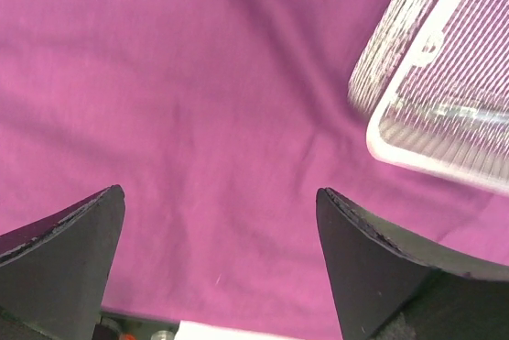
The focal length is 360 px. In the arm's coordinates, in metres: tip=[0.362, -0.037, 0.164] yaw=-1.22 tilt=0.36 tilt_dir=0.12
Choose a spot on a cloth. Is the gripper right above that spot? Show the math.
Cloth: pixel (173, 65)
Going straight down, the gripper lands at: (213, 75)
Gap right in the image ≈ -0.031 m
Gap up in the image ≈ 0.009 m
Image right, in the arm's axes = (cos(yaw), sin(yaw)) = (cos(-1.22), sin(-1.22)) = (0.344, -0.939)
Image up, in the arm's axes = (-sin(yaw), cos(yaw)) = (0.939, 0.344)
Move = gap right × image right + gap up × image up = -0.031 × (0.344, -0.939) + 0.009 × (0.939, 0.344) = (-0.002, 0.032) m
Goal = tip + move = (0.362, -0.037) + (-0.002, 0.032) = (0.360, -0.005) m
Distance to move = √((-0.002)² + 0.032²) = 0.032 m
Lined up (within 0.02 m)? 0.032 ≥ 0.02, so no
